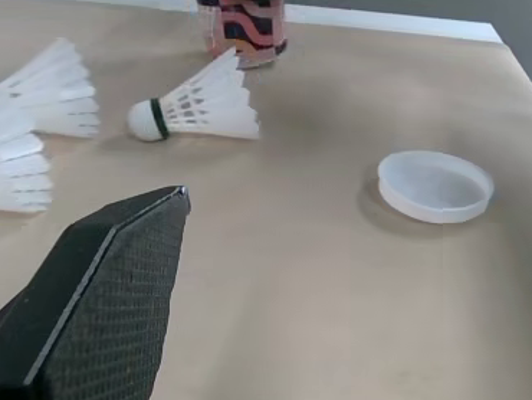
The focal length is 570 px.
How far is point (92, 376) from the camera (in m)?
0.064
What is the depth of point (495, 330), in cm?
23.5
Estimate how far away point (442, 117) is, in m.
0.426
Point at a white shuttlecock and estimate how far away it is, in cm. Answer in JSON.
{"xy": [209, 104], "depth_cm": 34.6}
